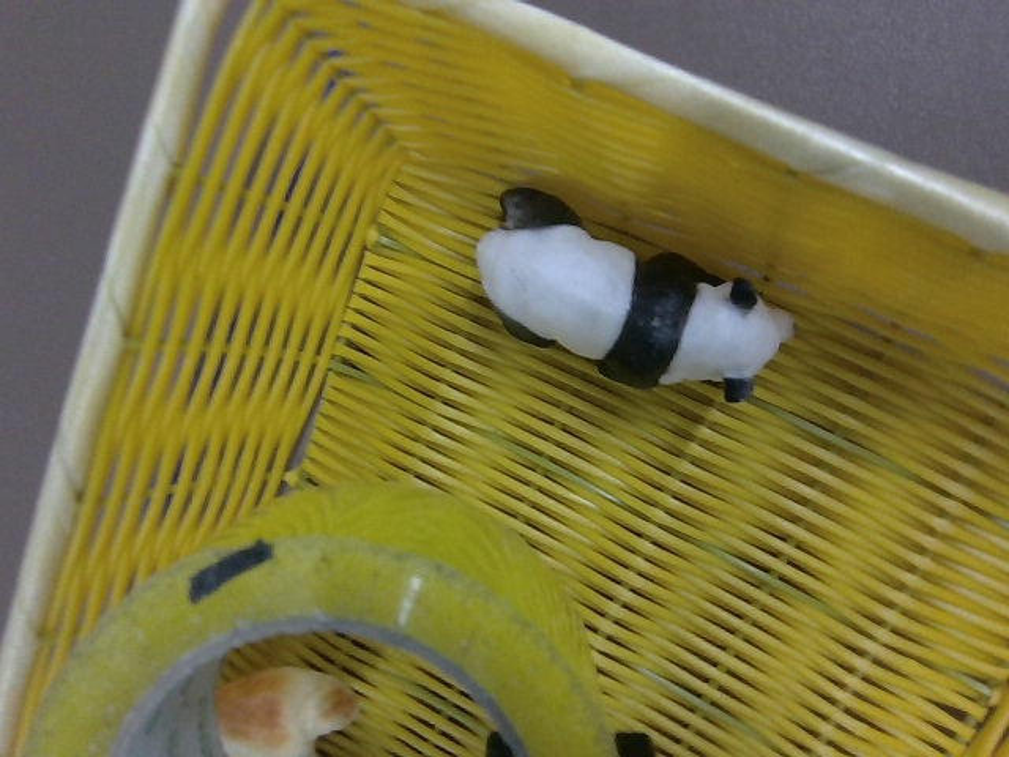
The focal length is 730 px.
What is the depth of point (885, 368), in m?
0.199
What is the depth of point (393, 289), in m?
0.229
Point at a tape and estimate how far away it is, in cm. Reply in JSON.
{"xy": [401, 566], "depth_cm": 10.6}
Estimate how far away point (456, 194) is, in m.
0.220
